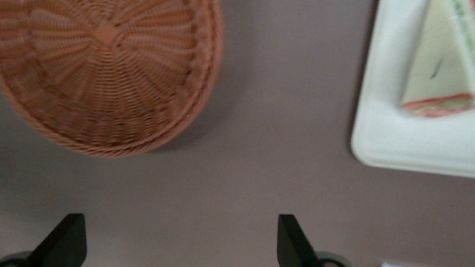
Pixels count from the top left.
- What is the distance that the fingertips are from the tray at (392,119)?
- 331 millimeters
